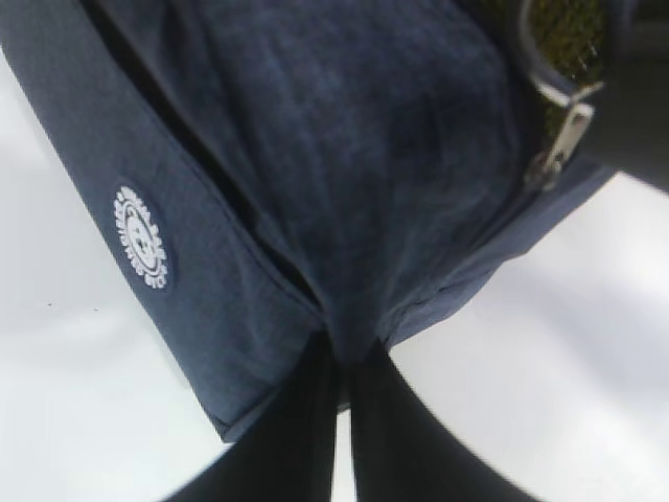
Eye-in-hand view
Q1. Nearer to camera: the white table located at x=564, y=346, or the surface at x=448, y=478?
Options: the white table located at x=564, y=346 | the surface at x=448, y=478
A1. the surface at x=448, y=478

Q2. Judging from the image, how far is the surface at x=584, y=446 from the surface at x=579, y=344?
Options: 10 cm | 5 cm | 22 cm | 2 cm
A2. 5 cm

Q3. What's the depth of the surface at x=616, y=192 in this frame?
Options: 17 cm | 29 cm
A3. 29 cm

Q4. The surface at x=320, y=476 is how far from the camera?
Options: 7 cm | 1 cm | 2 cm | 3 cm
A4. 7 cm

